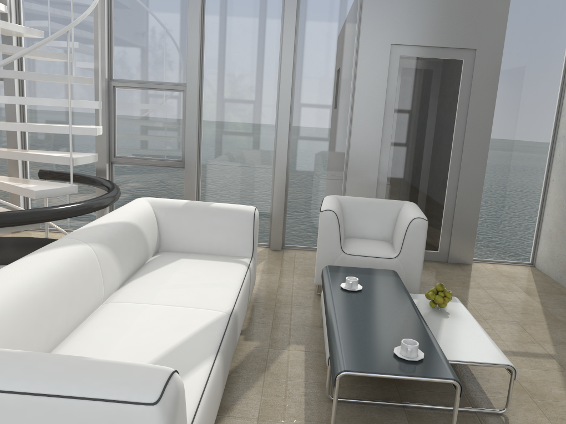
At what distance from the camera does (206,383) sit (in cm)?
191

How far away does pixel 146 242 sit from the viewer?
326 cm

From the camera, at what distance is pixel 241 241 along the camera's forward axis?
3549mm

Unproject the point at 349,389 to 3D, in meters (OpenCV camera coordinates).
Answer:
(0.35, 0.94, 2.59)

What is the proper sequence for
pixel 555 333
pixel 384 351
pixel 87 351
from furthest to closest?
1. pixel 555 333
2. pixel 384 351
3. pixel 87 351

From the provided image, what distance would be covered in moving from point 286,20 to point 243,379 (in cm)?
339

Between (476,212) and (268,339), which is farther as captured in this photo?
(476,212)

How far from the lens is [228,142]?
5.01 meters

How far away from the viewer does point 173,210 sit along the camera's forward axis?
3.58 m

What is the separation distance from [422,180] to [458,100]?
0.84m

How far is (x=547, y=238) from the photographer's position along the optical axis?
4865mm

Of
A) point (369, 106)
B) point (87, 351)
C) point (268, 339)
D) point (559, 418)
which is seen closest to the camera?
point (87, 351)

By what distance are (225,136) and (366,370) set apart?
3.42 meters

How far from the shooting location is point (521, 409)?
2.51 m

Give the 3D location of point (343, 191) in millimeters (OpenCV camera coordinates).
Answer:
(624, -211, 5055)

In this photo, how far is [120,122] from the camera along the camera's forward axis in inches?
198

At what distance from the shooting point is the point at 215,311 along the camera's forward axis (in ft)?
8.37

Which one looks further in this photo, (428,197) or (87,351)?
(428,197)

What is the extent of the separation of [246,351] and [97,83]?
3.26m

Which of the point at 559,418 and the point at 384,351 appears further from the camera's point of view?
the point at 559,418

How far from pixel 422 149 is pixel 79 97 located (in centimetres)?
349

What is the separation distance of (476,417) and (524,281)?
8.40ft

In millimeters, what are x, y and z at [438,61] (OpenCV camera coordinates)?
(1484, -1434, 4691)
